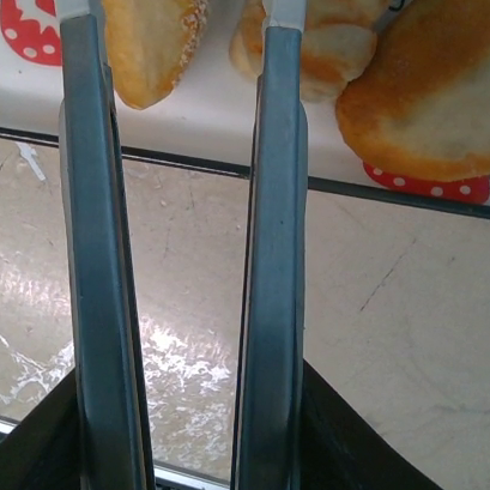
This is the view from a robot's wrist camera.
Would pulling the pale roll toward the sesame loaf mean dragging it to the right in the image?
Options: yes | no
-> no
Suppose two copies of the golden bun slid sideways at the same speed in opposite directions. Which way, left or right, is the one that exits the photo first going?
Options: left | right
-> right
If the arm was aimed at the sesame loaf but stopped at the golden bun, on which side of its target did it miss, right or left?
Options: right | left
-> right
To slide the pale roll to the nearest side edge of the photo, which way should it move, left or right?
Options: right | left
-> right
